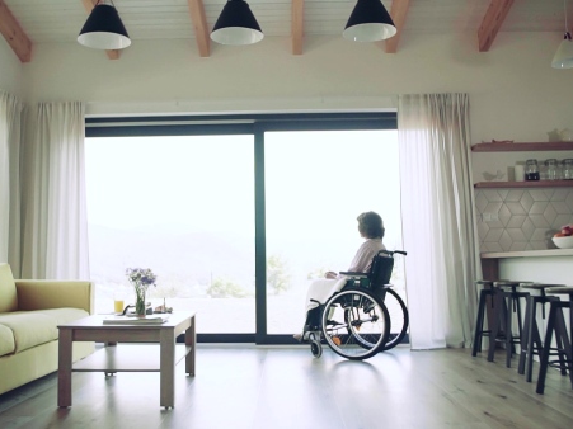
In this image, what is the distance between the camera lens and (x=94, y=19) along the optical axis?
3698 millimetres

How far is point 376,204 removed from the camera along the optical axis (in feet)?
18.7

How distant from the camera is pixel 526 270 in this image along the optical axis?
4625 millimetres

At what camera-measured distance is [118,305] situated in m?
3.78

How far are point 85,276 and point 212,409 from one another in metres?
2.71

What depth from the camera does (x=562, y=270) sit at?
4022 mm

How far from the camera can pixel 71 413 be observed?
2.93 meters

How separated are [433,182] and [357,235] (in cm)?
88

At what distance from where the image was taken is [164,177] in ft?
19.0

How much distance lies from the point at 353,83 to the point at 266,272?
1.98 metres

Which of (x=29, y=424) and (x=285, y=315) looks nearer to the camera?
(x=29, y=424)

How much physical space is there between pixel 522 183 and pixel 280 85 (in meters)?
2.40

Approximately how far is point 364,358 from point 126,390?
6.00 feet

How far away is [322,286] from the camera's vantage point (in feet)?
15.5

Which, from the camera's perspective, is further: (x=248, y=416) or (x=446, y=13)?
(x=446, y=13)

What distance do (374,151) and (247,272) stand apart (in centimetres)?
173

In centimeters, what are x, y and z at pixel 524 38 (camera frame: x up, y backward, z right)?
(168, -559, 226)

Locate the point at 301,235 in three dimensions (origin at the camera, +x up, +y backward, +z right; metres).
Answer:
(-0.20, -5.62, 0.15)

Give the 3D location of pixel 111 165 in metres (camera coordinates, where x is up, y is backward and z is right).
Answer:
(0.50, -5.81, -1.79)

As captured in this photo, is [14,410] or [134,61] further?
[134,61]

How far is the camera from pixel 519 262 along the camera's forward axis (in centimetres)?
481
